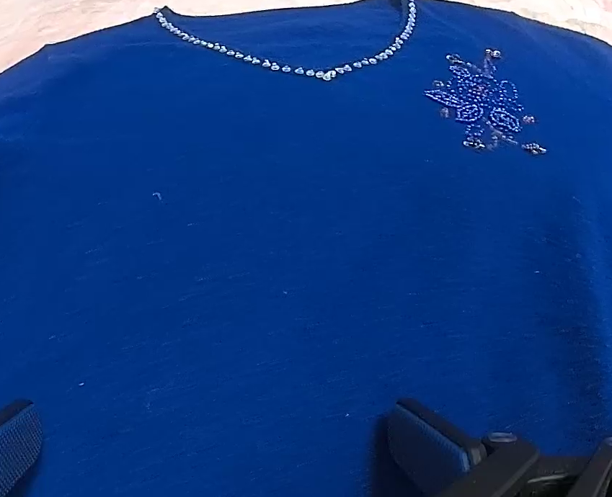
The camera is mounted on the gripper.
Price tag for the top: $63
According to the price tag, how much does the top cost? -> $63
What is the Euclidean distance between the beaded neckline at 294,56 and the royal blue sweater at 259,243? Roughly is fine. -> 15cm
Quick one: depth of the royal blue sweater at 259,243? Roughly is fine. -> 20cm
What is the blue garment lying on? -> It is lying on a pale pinkish surface.
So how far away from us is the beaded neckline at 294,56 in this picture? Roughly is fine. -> 30cm
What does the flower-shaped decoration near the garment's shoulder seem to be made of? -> It seems to be made of small beads.
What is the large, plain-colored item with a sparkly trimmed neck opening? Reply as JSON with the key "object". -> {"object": "blue top"}
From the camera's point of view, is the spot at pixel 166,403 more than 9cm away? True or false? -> true
